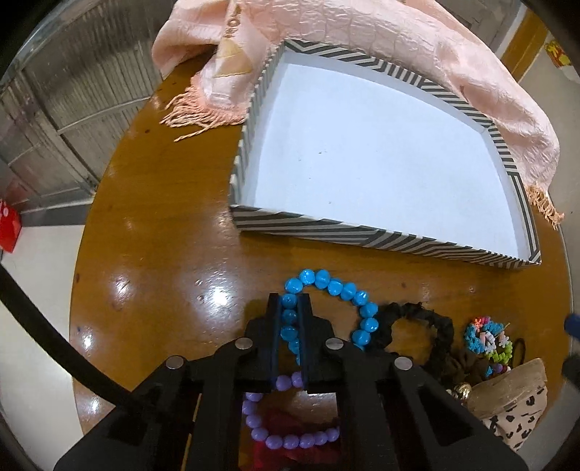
<question>Point <299, 317> — depth (mm)?</question>
<answer>98 mm</answer>
<question>Depth to point <328, 69>, please. (Unit: mm)</question>
<answer>206 mm</answer>
<question>Not the pixel distance, the real one: how far is point <299, 317> from point <195, 211> (mm)?</question>
<answer>100 mm</answer>
<question>What's the camera's distance to point <411, 107> (mm)?</question>
<answer>206 mm</answer>
<question>Who's closer to the camera, point <171, 108> or point <178, 193>?</question>
<answer>point <178, 193></answer>
<question>Straight-line distance, point <328, 69> to point <178, 193> (mm)?</question>
<answer>224 mm</answer>
<question>how far away is point <171, 108> from point <411, 107>
(Unit: mm)</question>
<answer>276 mm</answer>
